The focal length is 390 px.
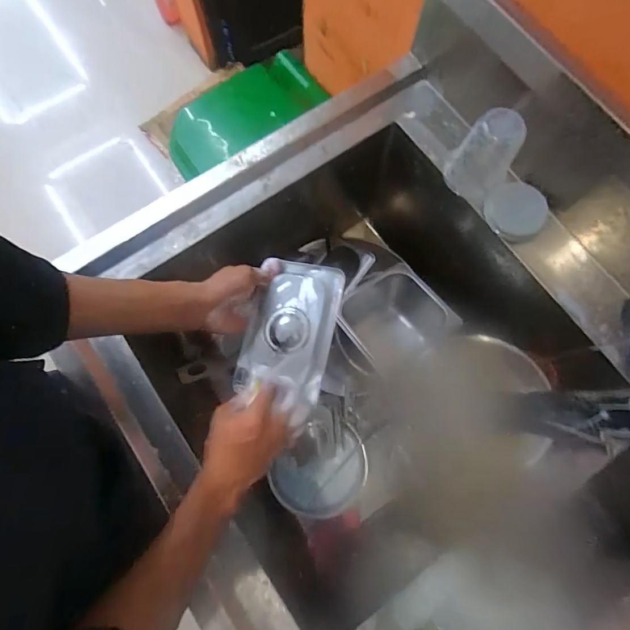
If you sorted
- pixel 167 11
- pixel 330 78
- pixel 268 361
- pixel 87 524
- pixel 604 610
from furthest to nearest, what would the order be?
pixel 167 11 > pixel 330 78 > pixel 604 610 > pixel 268 361 > pixel 87 524

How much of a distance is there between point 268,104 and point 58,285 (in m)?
0.82

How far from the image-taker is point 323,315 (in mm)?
482

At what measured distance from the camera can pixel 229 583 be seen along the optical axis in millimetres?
439

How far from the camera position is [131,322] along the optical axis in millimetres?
421

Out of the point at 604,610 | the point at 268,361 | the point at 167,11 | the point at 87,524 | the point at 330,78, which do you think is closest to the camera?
the point at 87,524

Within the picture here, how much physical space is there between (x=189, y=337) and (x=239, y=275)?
266mm

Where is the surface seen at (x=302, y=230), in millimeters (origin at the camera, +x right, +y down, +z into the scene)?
(-26, -178, 827)

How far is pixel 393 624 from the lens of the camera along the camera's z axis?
17.01 inches

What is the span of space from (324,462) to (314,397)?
328mm

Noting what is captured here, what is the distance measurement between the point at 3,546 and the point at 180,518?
0.13 metres

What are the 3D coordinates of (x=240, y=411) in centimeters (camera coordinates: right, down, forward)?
(-7.9, 10.2, 41.5)

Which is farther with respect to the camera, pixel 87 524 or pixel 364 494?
pixel 364 494

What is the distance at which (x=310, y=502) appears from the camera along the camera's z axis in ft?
2.37

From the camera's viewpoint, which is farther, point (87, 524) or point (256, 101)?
point (256, 101)

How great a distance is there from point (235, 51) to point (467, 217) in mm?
1541

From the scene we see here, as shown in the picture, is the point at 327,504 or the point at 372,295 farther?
the point at 372,295

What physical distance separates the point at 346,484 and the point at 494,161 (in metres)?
0.59

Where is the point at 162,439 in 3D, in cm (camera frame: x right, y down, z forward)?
(-19.5, 15.8, 49.8)

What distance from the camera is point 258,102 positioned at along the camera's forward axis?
1.02m

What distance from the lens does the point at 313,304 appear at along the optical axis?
0.49 meters

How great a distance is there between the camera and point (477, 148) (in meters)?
0.54

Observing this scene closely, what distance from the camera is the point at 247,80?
97.9cm
